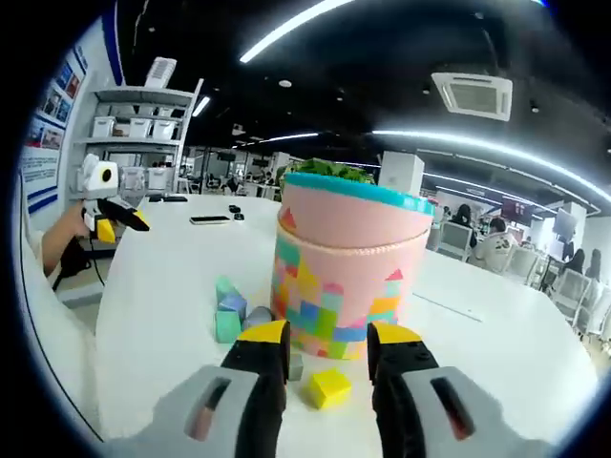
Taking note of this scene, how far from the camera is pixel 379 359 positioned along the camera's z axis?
79 millimetres

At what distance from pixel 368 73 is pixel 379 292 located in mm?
2936

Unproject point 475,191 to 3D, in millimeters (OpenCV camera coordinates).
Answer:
(4568, -1261, 4602)

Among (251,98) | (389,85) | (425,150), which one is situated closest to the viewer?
(389,85)

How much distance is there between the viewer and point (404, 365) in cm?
6.9

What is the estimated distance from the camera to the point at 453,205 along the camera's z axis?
4.801 m

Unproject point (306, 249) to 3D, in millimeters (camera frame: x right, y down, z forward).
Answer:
(-14, 15, 189)

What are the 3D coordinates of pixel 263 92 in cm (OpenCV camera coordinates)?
(-110.0, -267.5, 298.6)

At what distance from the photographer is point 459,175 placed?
4790 mm

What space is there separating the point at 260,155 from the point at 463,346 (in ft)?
20.835

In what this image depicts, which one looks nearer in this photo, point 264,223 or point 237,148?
point 264,223

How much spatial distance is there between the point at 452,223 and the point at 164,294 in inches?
105.01

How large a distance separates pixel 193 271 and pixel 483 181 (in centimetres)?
670.9

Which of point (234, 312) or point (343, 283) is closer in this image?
point (343, 283)

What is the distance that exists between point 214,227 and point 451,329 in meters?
0.735

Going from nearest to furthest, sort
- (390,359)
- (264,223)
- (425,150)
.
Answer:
(390,359)
(264,223)
(425,150)

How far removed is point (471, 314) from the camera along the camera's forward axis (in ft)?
1.096

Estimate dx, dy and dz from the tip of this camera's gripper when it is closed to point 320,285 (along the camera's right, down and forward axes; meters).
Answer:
(-0.013, -0.005, 0.063)

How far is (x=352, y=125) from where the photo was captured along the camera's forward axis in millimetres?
3979

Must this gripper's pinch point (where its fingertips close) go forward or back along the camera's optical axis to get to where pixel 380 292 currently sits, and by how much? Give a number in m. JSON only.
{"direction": "forward", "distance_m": 0.061}

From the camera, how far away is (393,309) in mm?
207

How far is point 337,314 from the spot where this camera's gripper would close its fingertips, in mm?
71

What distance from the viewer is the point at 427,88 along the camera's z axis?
188.3 centimetres

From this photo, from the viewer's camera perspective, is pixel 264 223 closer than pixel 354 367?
No

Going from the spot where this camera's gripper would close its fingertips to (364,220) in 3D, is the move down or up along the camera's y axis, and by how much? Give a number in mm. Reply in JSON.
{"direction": "up", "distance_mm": 66}

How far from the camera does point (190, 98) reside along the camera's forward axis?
1.479m

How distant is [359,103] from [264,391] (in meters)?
3.804
